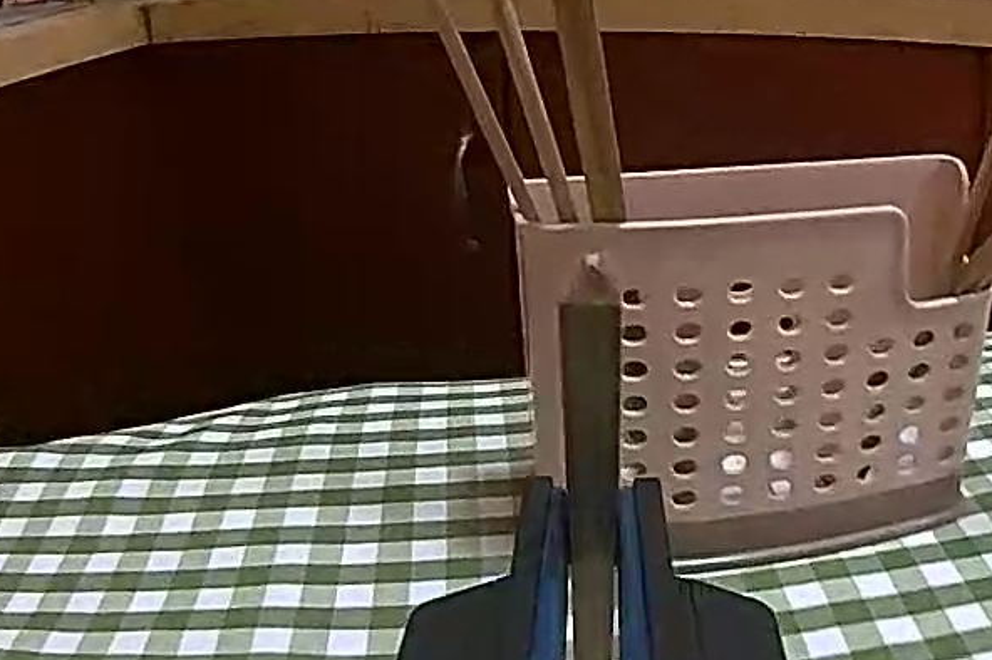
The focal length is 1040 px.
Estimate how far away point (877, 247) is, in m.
0.37
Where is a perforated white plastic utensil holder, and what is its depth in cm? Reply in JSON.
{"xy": [803, 366], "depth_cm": 37.9}
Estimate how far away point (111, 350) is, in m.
0.88
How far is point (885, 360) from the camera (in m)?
0.39
